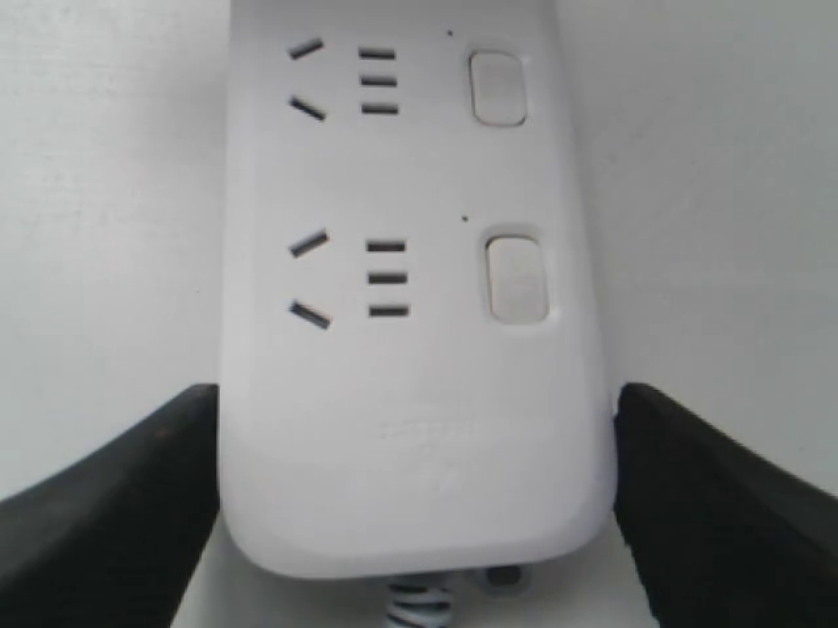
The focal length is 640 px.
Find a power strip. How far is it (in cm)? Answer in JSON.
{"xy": [417, 418], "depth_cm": 11.3}
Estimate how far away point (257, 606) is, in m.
0.13
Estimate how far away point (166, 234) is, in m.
0.14
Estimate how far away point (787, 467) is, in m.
0.15
